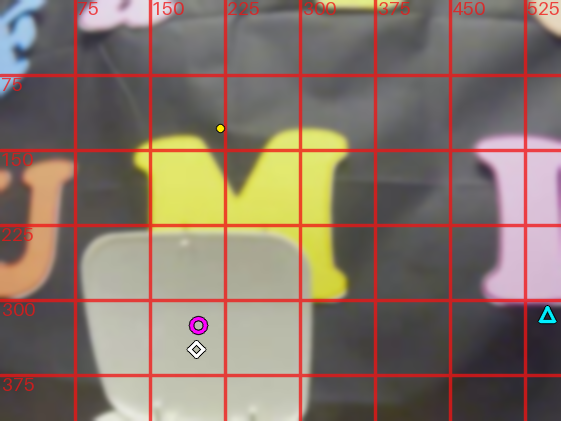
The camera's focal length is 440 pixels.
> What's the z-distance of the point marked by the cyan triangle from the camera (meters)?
It's about 0.56 m away.
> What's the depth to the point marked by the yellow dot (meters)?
Roughly 0.70 m from the viewpoint.
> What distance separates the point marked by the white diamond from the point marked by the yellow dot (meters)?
I'd say 0.47 m.
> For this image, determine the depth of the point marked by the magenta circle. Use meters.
Maybe 0.33 m.
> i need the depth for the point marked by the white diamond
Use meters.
I'd say 0.33 m.
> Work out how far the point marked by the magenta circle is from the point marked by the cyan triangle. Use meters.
The distance is about 0.54 m.
